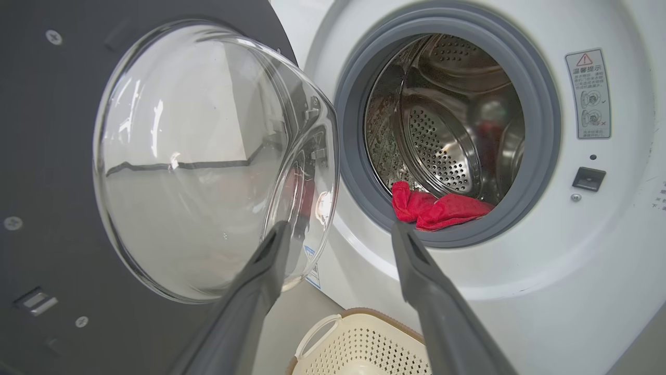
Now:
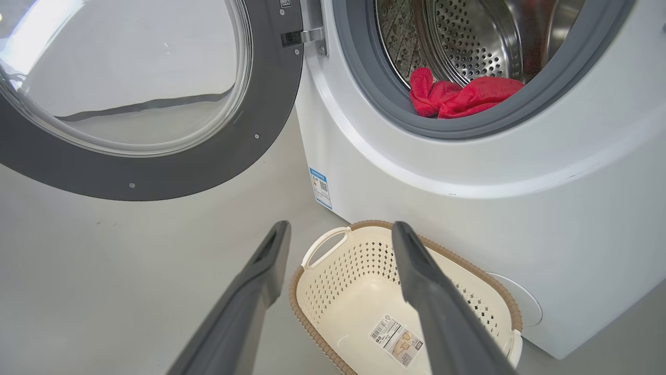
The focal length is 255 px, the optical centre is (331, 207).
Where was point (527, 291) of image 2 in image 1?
out of view
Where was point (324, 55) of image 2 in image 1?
[325, 167]
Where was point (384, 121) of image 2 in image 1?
[372, 222]
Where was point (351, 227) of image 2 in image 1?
[342, 314]
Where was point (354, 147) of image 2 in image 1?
[345, 240]
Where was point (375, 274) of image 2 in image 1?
[363, 359]
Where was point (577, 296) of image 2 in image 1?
out of view
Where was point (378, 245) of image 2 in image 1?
[365, 331]
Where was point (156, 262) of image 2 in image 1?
hidden
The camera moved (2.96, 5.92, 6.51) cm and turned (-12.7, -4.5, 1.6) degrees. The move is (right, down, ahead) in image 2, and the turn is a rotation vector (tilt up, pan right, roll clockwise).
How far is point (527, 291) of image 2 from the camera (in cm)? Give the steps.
In image 1: out of view, so can't triangulate
Depth ≈ 35.2 cm
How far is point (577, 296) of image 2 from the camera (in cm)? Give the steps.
In image 1: out of view, so can't triangulate
Depth ≈ 30.1 cm
